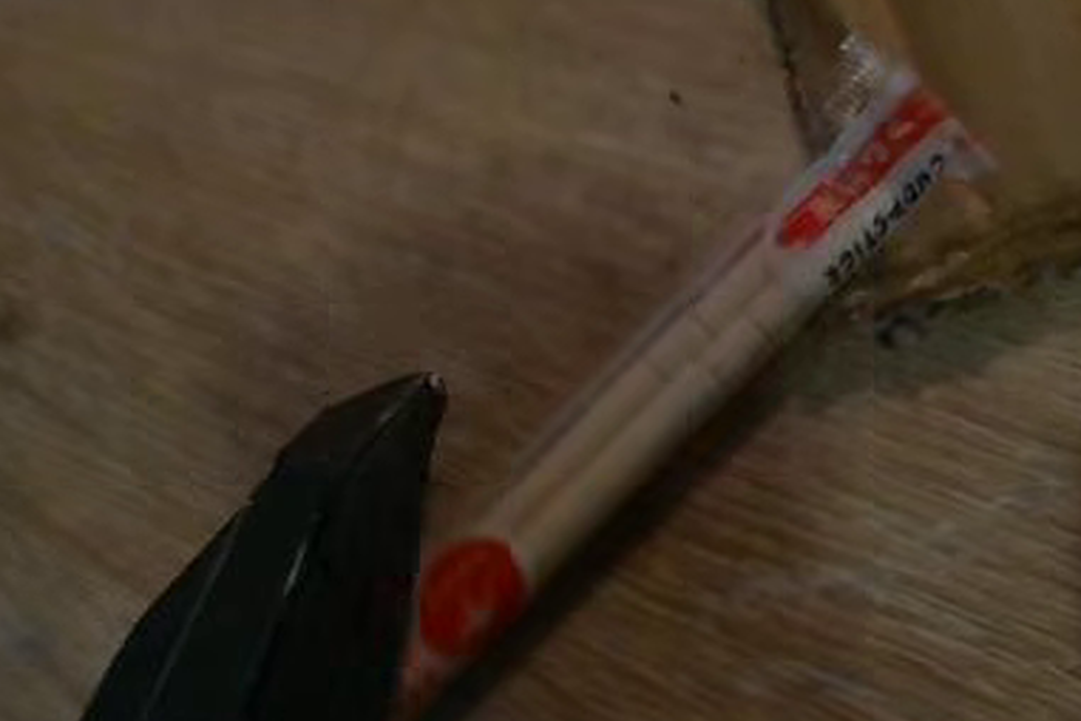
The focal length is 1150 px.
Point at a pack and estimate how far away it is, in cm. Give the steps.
Location: (693, 327)
Endpoints: (411, 642), (943, 110)
Size in pixels = sqrt((943 - 411)^2 + (642 - 110)^2) = 752 px
True size: about 6.4 cm
Distance from the camera = focal length * true size / size in pixels = 1150 * 6.4 / 752 = 9.8 cm
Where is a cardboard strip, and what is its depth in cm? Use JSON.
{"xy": [920, 4], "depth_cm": 10.9}
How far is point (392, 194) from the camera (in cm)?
12.3
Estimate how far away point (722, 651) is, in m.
0.100
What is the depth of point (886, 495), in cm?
10.4
